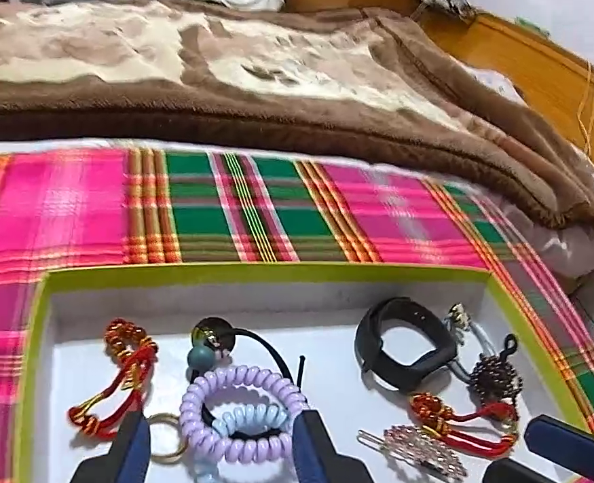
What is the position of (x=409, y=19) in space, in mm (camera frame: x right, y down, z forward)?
(565, -1052, 1724)

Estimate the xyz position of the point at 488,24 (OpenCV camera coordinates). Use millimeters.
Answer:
(875, -975, 1530)

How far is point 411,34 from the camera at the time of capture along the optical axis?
5.149 ft

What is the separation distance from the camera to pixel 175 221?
0.269 m

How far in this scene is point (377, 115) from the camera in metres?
0.739

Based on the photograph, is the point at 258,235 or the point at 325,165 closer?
the point at 258,235

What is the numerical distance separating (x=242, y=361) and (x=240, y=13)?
1675mm

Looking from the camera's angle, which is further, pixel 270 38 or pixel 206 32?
pixel 270 38

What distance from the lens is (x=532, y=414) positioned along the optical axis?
0.223 meters

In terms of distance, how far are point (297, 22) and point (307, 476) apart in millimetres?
1818

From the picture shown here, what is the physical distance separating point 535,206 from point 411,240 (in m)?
0.493

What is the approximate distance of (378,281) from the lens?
0.786ft

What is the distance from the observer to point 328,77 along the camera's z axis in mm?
983

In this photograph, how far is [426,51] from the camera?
1370 millimetres

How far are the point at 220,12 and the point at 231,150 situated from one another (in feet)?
4.250

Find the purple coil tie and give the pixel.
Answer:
[241,415]

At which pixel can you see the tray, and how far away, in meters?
(260,272), 0.208 meters

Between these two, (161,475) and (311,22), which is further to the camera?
(311,22)

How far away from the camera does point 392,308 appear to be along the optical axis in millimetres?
240
